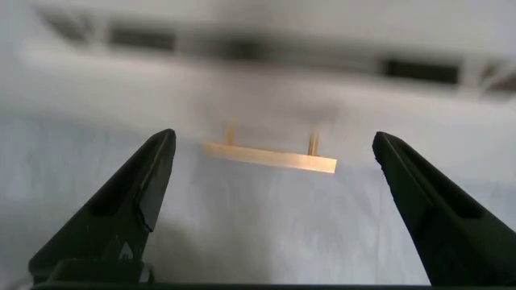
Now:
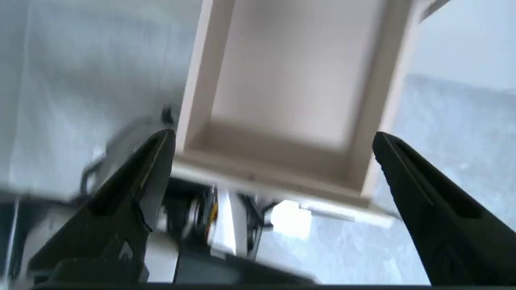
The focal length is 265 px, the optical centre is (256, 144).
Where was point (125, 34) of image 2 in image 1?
[52, 142]
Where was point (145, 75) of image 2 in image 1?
[72, 192]
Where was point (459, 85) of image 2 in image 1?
[482, 183]
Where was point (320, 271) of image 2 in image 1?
out of view
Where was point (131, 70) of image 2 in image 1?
[53, 187]
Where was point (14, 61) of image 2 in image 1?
out of view
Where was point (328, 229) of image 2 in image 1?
out of view
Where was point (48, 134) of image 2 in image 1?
out of view
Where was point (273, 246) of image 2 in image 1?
out of view
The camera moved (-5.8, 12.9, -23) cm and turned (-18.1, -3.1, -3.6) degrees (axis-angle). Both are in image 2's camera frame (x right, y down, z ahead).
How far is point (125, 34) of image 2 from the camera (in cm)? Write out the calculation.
Match in image 1: (52, 142)
Lens distortion: small
With the camera's turn undone = (52, 142) rotated by (18.1, 3.1, 3.6) degrees = (66, 44)
Parallax in x = 66 - 125 = -59 px
Pixels from centre = 66 - 256 = -190 px
Depth = (focal length * move right - pixels from centre * move ahead) / parallax = (265 * (-5.8) - (-190) * (-23)) / (-59) = (-1537 - 4370) / (-59) = -5907 / (-59) = 100.1 cm
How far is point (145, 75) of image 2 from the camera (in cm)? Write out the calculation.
Match in image 1: (72, 192)
Lens distortion: small
With the camera's turn undone = (72, 192) rotated by (18.1, 3.1, 3.6) degrees = (93, 97)
Parallax in x = 93 - 145 = -52 px
Pixels from centre = 93 - 256 = -163 px
Depth = (focal length * move right - pixels from centre * move ahead) / parallax = (265 * (-5.8) - (-163) * (-23)) / (-52) = (-1537 - 3749) / (-52) = -5286 / (-52) = 101.7 cm
